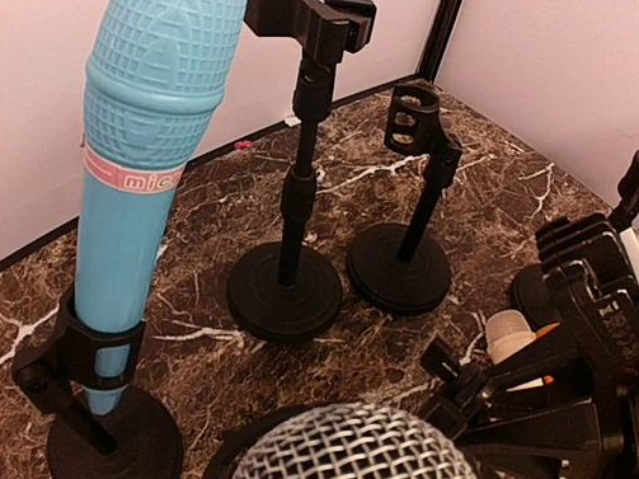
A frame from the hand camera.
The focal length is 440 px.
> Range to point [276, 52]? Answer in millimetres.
536 millimeters
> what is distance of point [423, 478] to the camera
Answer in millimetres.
63 millimeters
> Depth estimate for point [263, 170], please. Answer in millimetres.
530 millimeters
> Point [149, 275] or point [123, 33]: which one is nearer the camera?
point [123, 33]
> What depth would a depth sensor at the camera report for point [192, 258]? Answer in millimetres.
426 millimeters
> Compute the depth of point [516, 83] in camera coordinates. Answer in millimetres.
721 millimeters
